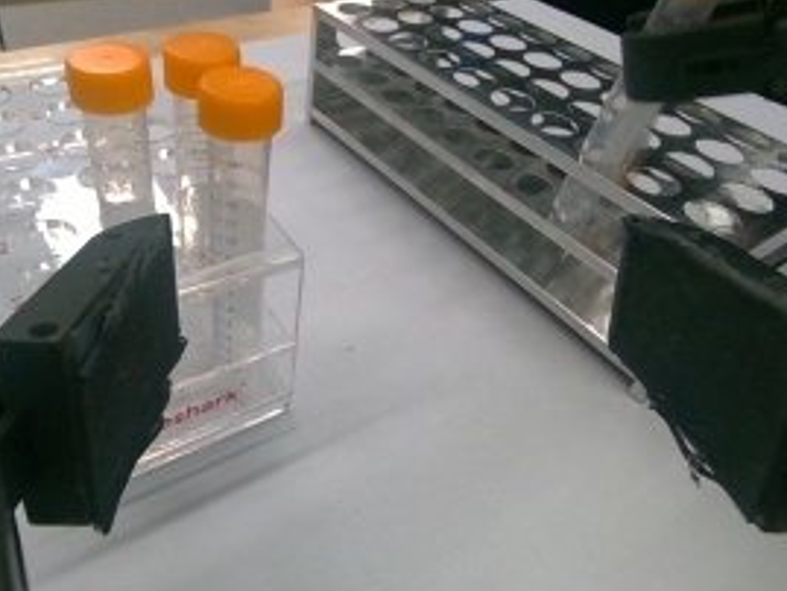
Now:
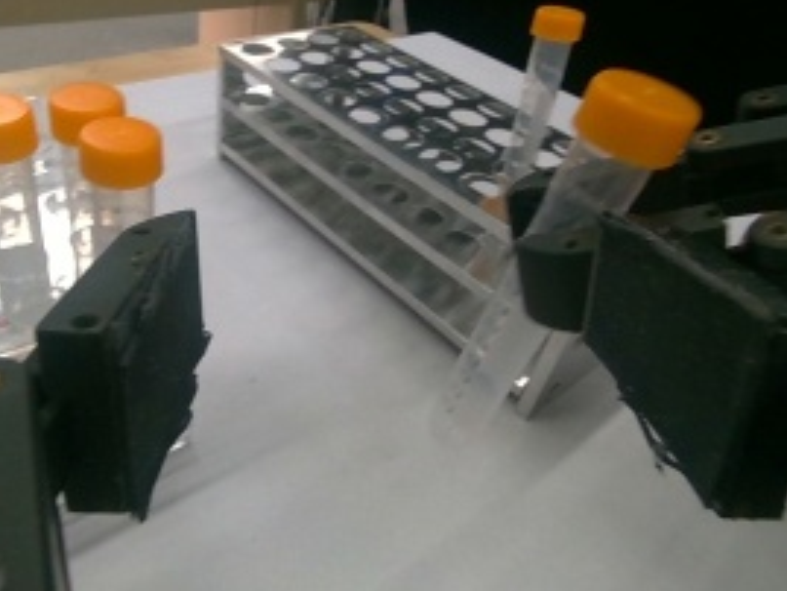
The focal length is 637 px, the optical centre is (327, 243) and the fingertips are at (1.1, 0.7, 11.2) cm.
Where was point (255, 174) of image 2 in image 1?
[347, 138]
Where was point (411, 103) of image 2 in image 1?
[517, 65]
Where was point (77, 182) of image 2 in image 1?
[190, 137]
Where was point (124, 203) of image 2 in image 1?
[239, 158]
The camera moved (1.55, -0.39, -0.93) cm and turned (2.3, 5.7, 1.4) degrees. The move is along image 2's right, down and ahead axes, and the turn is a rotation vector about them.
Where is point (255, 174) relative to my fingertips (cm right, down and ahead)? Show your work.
Same point in image 1: (347, 138)
Lens distortion: small
Without the rotation = (347, 138) rotated by (-2.3, -5.7, -1.4) degrees = (281, 164)
Shift in x = 281 - 255 = 26 px
Pixels from centre = 281 - 327 = -46 px
Depth = (focal length * move right - pixels from centre * move ahead) / shift = (637 * 1.55 - (-46) * (-0.93)) / 26 = (987.35 - 42.78) / 26 = 944.57 / 26 = 36.3 cm
Right of the camera = (x - centre x) * depth / focal length = (255 - 327) * 36.3 / 637 = -4.1 cm
Down from the camera = (y - centre y) * depth / focal length = (174 - 243) * 36.3 / 637 = -3.9 cm
From the fingertips = (right, down, depth) - fingertips = (-4.1, -3.9, 36.3) - (1.1, 0.7, 11.2) = (-5.2, -4.6, 25.1) cm
Would closing now pinch that exact spot? no
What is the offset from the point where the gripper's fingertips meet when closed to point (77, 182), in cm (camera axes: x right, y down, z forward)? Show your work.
Same point in image 1: (190, 137)
Lens distortion: small
Without the rotation = (190, 137) rotated by (-2.3, -5.7, -1.4) degrees = (121, 165)
Shift in x = 121 - 77 = 44 px
Pixels from centre = 121 - 327 = -206 px
Depth = (focal length * move right - pixels from centre * move ahead) / shift = (637 * 1.55 - (-206) * (-0.93)) / 44 = (987.35 - 191.58) / 44 = 795.77 / 44 = 18.1 cm
Right of the camera = (x - centre x) * depth / focal length = (77 - 327) * 18.1 / 637 = -7.1 cm
Down from the camera = (y - centre y) * depth / focal length = (182 - 243) * 18.1 / 637 = -1.7 cm
From the fingertips = (right, down, depth) - fingertips = (-7.1, -1.7, 18.1) - (1.1, 0.7, 11.2) = (-8.2, -2.4, 6.9) cm
Would closing now pinch that exact spot? no
